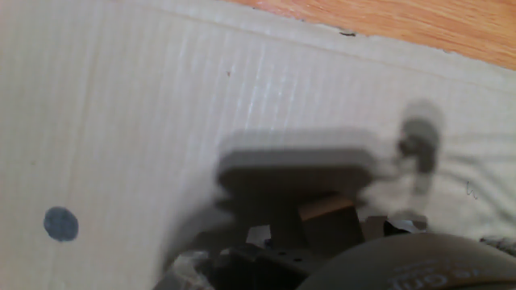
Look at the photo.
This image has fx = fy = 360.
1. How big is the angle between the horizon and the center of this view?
86°
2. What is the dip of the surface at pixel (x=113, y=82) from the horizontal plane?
0°
